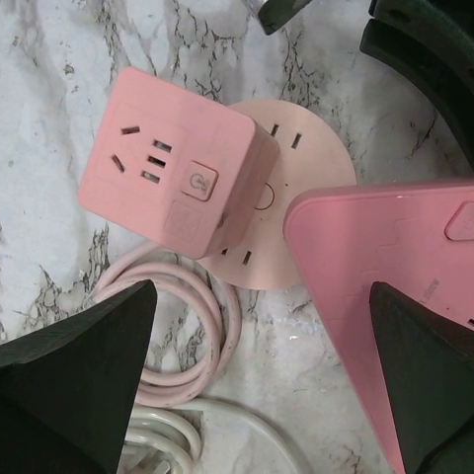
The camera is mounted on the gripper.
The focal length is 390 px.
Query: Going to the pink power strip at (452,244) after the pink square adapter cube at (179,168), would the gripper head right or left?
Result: Right.
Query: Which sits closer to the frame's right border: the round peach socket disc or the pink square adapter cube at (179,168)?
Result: The round peach socket disc.
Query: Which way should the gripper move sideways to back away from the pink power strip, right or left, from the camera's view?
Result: Left.
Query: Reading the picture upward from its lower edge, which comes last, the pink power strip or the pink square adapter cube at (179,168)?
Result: The pink square adapter cube.
